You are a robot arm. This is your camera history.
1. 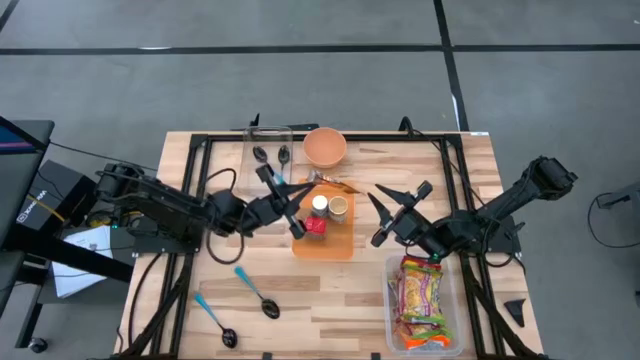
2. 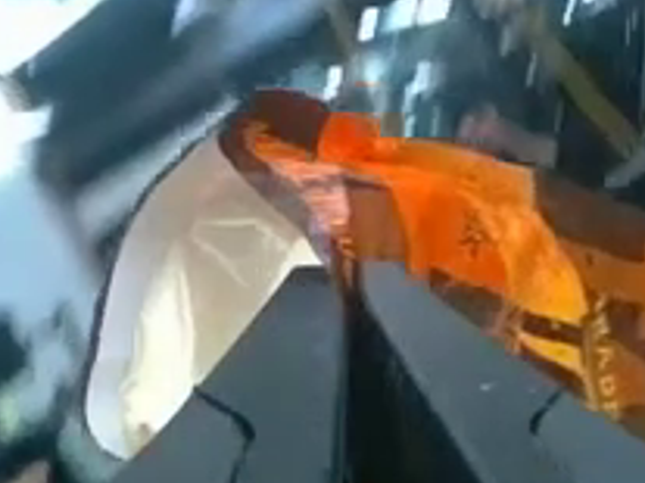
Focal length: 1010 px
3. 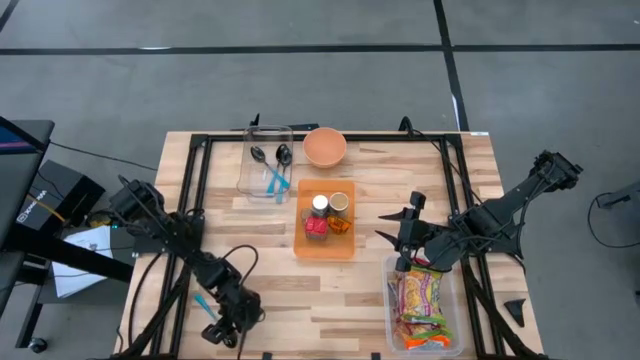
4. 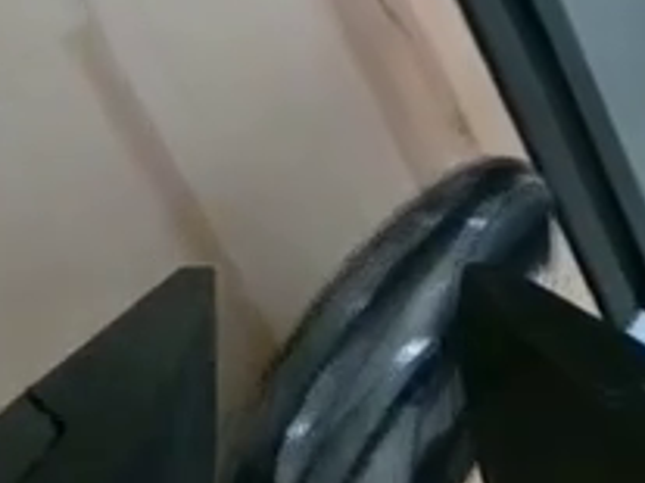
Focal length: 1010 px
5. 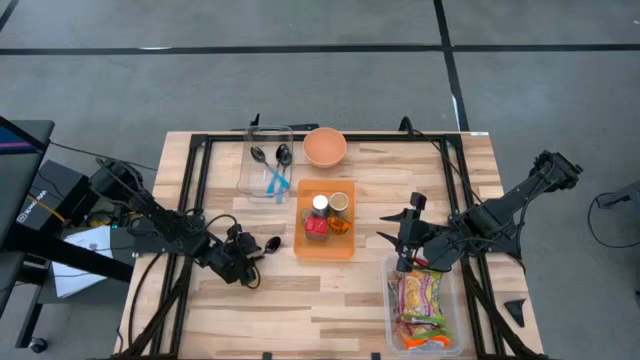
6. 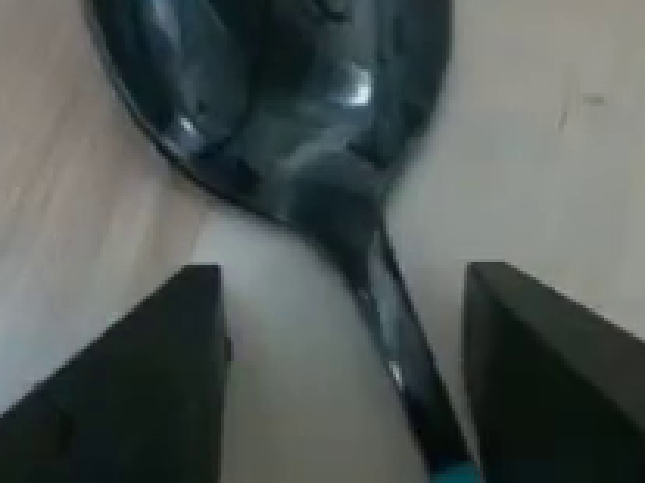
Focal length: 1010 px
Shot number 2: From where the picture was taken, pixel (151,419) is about 12 centimeters away.
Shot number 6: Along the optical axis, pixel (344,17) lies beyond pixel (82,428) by 3 centimeters.
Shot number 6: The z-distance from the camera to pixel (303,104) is 10 centimeters.
